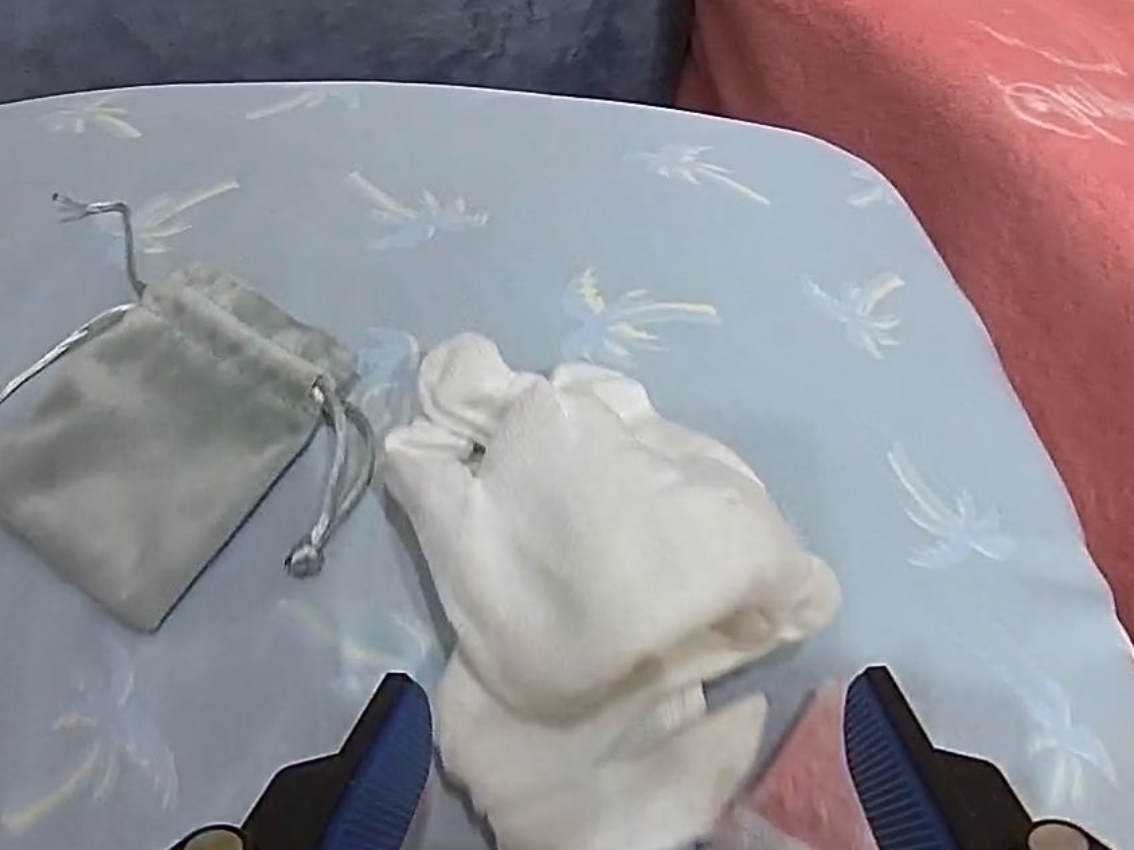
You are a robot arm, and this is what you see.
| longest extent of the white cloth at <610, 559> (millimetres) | 126 |
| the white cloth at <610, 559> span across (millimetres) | 71 |
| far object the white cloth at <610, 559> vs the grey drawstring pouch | grey drawstring pouch |
